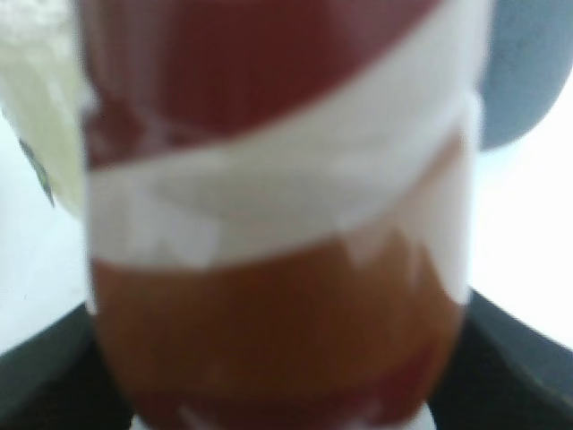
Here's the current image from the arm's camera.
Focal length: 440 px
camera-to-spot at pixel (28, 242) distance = 154mm
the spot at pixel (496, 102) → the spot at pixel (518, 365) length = 121mm
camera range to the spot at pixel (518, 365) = 70mm
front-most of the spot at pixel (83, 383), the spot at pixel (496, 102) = the spot at pixel (83, 383)
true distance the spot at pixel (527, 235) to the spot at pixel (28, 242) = 177mm
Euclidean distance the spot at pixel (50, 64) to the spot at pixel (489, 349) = 115mm
